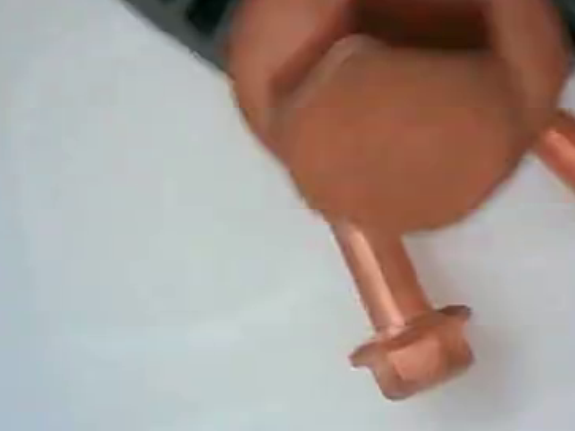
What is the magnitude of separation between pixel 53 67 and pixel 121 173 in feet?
0.128

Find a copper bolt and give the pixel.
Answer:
[396, 70]

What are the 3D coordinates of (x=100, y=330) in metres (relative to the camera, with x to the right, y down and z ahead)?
(-0.060, 0.037, 0.227)

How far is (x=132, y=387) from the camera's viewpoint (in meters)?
0.230

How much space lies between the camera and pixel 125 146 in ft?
0.750

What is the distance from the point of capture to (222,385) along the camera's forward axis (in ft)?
0.788

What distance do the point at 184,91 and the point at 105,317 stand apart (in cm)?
7.8

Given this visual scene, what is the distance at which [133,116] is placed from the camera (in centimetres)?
22.9

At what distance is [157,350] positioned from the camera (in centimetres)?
23.3

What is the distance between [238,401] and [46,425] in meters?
0.064

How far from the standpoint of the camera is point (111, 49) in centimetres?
22.6

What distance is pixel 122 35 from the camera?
0.746ft

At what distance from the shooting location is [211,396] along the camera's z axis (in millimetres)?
239

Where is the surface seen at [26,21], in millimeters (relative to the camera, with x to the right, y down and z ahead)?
(-80, -60, 218)
